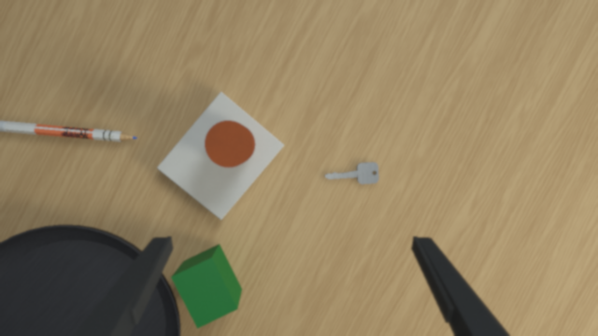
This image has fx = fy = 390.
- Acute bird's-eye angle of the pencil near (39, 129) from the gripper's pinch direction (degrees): 5
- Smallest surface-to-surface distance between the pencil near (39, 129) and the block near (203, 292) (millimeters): 112
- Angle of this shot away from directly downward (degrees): 5
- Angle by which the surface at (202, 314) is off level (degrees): 0
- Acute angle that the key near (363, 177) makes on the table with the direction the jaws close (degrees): 4
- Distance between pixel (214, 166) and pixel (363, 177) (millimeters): 130
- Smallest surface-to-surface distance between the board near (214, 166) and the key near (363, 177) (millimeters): 45
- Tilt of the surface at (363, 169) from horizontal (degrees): 1
